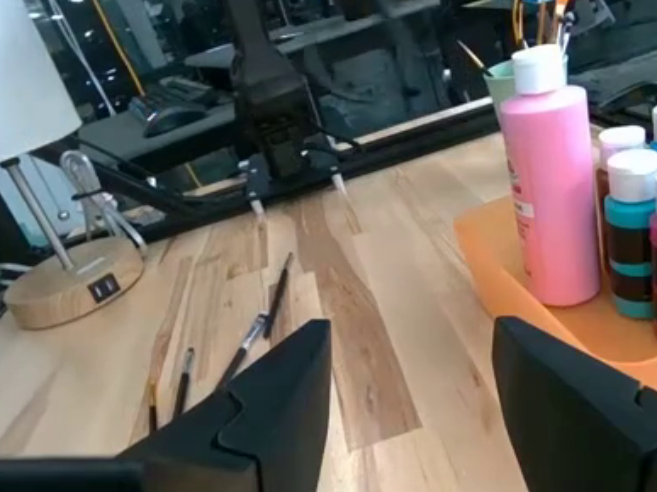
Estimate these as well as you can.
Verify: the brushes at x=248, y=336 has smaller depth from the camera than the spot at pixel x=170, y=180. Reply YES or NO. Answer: YES
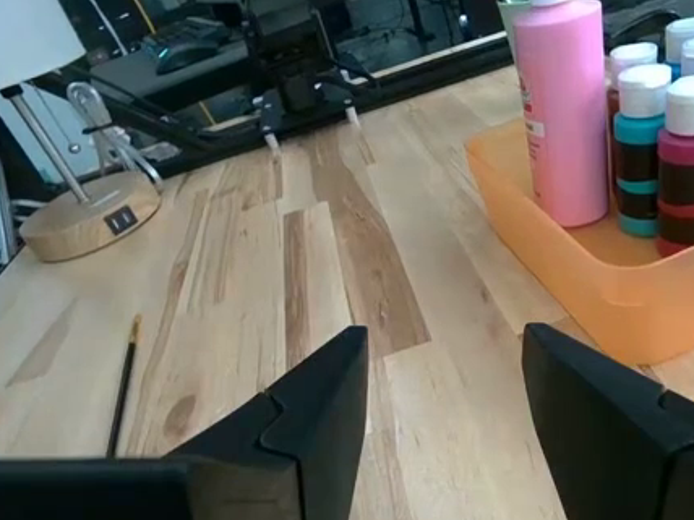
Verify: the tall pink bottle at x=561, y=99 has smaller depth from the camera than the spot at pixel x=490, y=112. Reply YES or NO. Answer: YES
